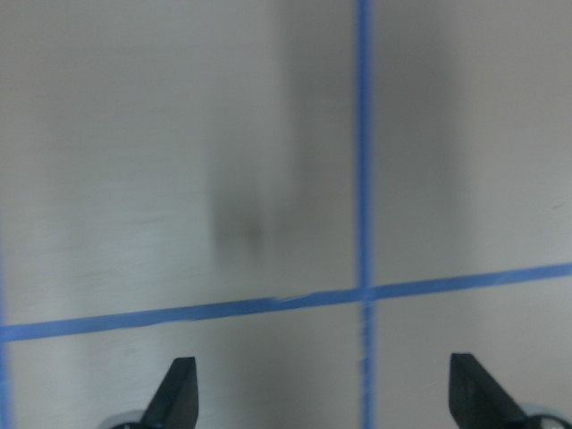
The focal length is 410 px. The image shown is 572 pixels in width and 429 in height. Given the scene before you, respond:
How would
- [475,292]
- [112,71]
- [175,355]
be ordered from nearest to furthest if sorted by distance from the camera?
1. [112,71]
2. [175,355]
3. [475,292]

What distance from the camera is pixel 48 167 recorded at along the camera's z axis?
0.257 m

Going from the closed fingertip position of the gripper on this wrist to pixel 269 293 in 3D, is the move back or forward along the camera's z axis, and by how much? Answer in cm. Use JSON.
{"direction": "forward", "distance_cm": 12.5}

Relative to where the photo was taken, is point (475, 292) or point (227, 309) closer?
point (227, 309)

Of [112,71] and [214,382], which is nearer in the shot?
[112,71]

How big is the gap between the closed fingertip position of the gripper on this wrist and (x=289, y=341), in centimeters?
13.4

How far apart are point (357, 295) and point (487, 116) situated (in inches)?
6.24

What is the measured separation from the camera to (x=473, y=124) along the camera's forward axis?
0.296 metres

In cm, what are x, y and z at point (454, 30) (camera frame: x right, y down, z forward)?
(11.6, -12.9, 28.8)

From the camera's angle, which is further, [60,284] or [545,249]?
[545,249]

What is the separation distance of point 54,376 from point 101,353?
0.108 feet

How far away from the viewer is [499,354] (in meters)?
0.315

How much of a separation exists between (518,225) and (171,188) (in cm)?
25.2

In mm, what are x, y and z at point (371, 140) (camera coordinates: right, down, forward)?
(57, -52, 286)

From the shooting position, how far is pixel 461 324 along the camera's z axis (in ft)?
1.012

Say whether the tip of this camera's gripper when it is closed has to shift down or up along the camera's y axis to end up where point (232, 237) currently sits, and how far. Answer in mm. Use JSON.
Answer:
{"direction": "up", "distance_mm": 43}

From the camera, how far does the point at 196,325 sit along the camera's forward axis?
0.279 meters

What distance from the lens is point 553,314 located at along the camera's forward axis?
0.319 meters

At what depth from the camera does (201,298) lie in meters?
0.278

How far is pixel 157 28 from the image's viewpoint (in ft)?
0.851

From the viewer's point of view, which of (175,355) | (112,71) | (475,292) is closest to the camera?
(112,71)

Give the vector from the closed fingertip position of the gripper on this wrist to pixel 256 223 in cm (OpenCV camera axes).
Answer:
(-3.4, -5.2, 11.9)

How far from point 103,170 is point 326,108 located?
150 millimetres

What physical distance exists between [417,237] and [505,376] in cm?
13.3

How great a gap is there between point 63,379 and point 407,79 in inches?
11.99

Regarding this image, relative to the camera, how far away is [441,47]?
288mm

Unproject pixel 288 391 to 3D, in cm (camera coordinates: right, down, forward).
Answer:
(0.0, 12.3, 29.3)
